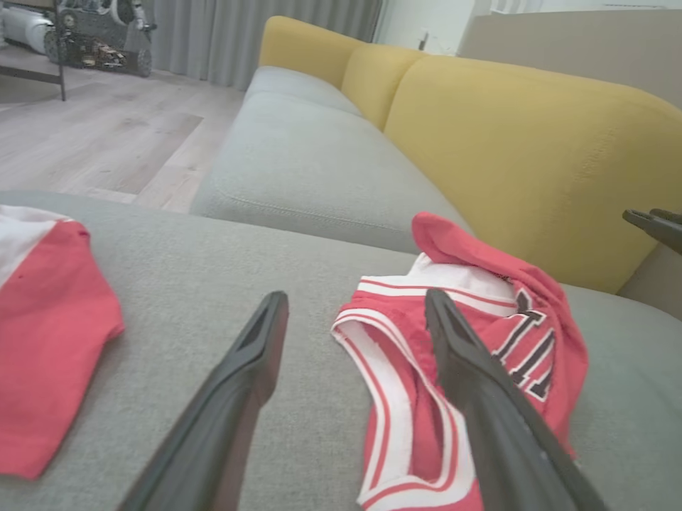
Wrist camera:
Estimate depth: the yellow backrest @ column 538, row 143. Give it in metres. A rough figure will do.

0.66 metres

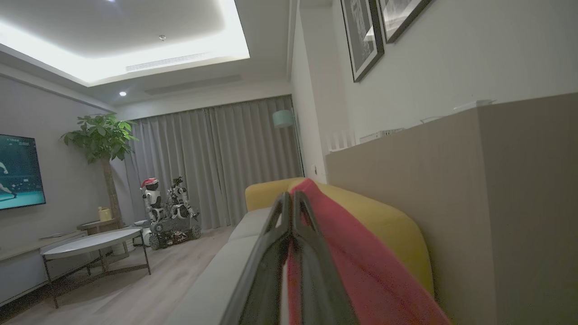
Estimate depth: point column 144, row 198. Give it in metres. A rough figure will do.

3.49 metres

